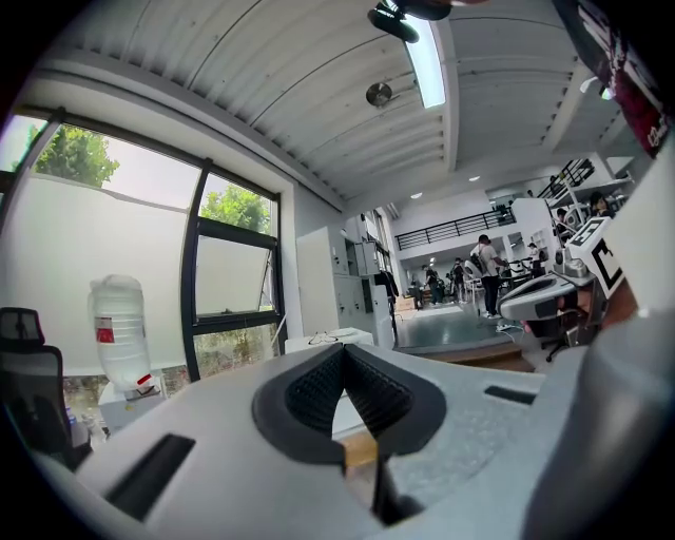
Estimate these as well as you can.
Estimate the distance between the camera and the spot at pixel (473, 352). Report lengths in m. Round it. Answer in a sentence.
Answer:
From where the picture was taken, the spot at pixel (473, 352) is about 1.5 meters away.
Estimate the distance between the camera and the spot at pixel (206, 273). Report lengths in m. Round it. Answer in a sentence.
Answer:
From where the picture was taken, the spot at pixel (206, 273) is about 1.2 meters away.
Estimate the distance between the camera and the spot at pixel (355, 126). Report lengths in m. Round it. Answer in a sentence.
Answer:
From where the picture was taken, the spot at pixel (355, 126) is about 1.4 meters away.
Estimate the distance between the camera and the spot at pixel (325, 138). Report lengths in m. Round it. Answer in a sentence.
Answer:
From where the picture was taken, the spot at pixel (325, 138) is about 1.5 meters away.
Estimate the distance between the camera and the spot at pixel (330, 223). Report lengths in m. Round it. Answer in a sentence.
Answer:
From where the picture was taken, the spot at pixel (330, 223) is about 2.4 meters away.
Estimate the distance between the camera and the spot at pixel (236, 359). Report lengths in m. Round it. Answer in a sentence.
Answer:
From where the picture was taken, the spot at pixel (236, 359) is about 1.2 meters away.
